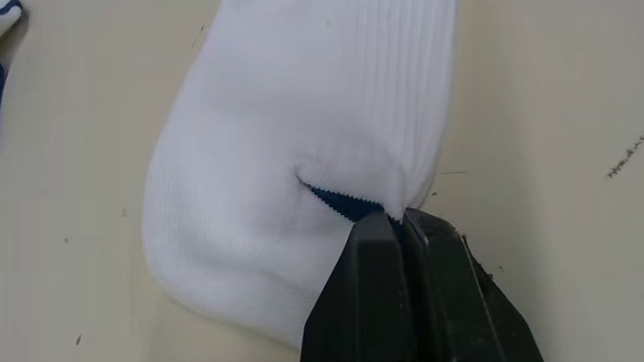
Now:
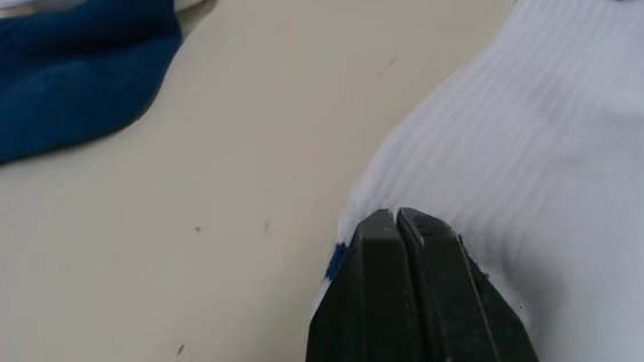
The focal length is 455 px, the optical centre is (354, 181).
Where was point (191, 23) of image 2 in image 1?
[9, 54]
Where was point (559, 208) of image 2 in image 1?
[348, 112]
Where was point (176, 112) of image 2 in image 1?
[19, 143]
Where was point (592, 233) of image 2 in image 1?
[375, 124]
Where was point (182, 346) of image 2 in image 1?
[78, 339]
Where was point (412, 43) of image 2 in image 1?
[217, 4]
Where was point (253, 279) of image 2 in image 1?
[122, 263]
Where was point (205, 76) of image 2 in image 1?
[37, 100]
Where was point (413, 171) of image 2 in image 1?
[225, 123]
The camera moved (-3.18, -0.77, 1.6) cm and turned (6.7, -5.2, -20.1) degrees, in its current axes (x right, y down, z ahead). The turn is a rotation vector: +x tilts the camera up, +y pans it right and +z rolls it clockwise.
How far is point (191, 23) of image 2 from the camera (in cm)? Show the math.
In image 1: (9, 54)
Lens distortion: small
Without the rotation = (9, 54) rotated by (-6.7, 5.2, 20.1) degrees = (129, 21)
Shift in x = 129 - 191 = -62 px
Pixels from centre = 129 - 354 = -225 px
Depth = (focal length * move right - pixels from centre * move ahead) / shift = (455 * (-3.18) - (-225) * 1.6) / (-62) = (-1446.9 - (-360)) / (-62) = -1086.9 / (-62) = 17.5 cm
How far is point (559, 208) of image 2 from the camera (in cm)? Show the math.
In image 1: (348, 112)
Lens distortion: small
Without the rotation = (348, 112) rotated by (-6.7, 5.2, 20.1) degrees = (403, 174)
Shift in x = 403 - 559 = -156 px
Pixels from centre = 403 - 354 = 49 px
Depth = (focal length * move right - pixels from centre * move ahead) / shift = (455 * (-3.18) - 49 * 1.6) / (-156) = (-1446.9 - 78.4) / (-156) = -1525.3 / (-156) = 9.8 cm
